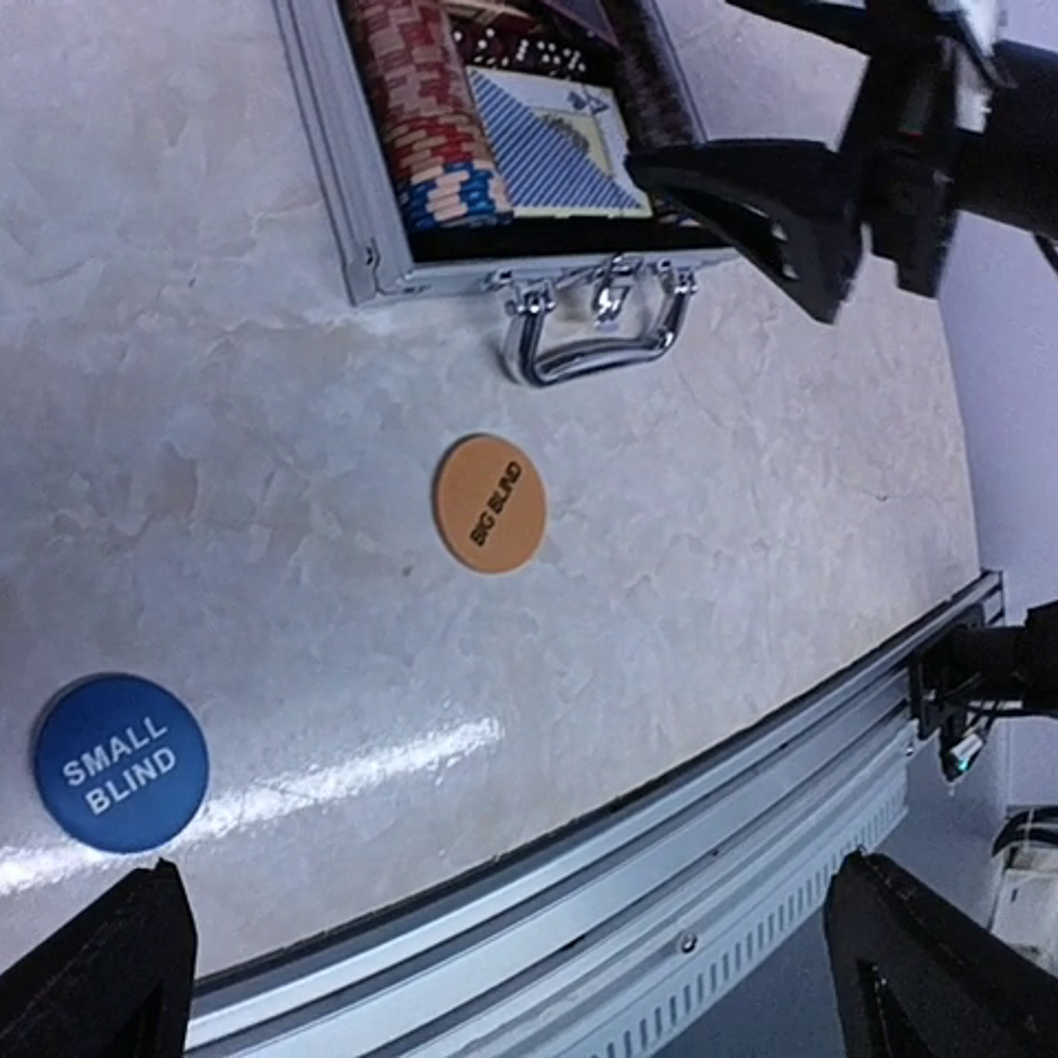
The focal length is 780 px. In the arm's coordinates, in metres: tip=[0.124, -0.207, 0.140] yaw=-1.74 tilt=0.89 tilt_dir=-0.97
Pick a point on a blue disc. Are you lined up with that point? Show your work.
Blue disc: pixel (117, 763)
Spot straight below the gripper: (177, 765)
Gap right in the image ≈ -0.017 m
Gap up in the image ≈ 0.001 m
Image right, in the arm's axes = (cos(yaw), sin(yaw)) = (cos(-1.74), sin(-1.74)) = (-0.168, -0.986)
Image up, in the arm's axes = (-sin(yaw), cos(yaw)) = (0.986, -0.168)
Move = gap right * image right + gap up * image up = -0.017 * (-0.168, -0.986) + 0.001 * (0.986, -0.168) = (0.004, 0.017) m
Target = tip + move = (0.124, -0.207) + (0.004, 0.017) = (0.128, -0.190) m
Length of the move = sqrt(0.004^2 + 0.017^2) = 0.017 m
Lined up (within 0.02 m)? 0.017 < 0.02, so yes
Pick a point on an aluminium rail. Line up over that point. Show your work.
Aluminium rail: pixel (673, 884)
Spot straight below the gripper: (177, 765)
Gap right in the image ≈ 0.215 m
Gap up in the image ≈ -0.084 m
Image right, in the arm's axes = (cos(yaw), sin(yaw)) = (cos(-1.74), sin(-1.74)) = (-0.168, -0.986)
Image up, in the arm's axes = (-sin(yaw), cos(yaw)) = (0.986, -0.168)
Move = gap right * image right + gap up * image up = 0.215 * (-0.168, -0.986) + (-0.084) * (0.986, -0.168) = (-0.119, -0.198) m
Target = tip + move = (0.124, -0.207) + (-0.119, -0.198) = (0.005, -0.405) m
Length of the move = sqrt((-0.119)^2 + (-0.198)^2) = 0.231 m
Lined up before the move (within 0.02 m)? 0.231 >= 0.02, so no
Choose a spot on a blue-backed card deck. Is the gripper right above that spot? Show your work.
Blue-backed card deck: pixel (552, 137)
Spot straight below the gripper: (177, 765)
Gap right in the image ≈ 0.124 m
Gap up in the image ≈ 0.224 m
Image right, in the arm's axes = (cos(yaw), sin(yaw)) = (cos(-1.74), sin(-1.74)) = (-0.168, -0.986)
Image up, in the arm's axes = (-sin(yaw), cos(yaw)) = (0.986, -0.168)
Move = gap right * image right + gap up * image up = 0.124 * (-0.168, -0.986) + 0.224 * (0.986, -0.168) = (0.200, -0.160) m
Target = tip + move = (0.124, -0.207) + (0.200, -0.160) = (0.324, -0.367) m
Length of the move = sqrt(0.200^2 + (-0.160)^2) = 0.256 m
Lined up (within 0.02 m)? 0.256 >= 0.02, so no
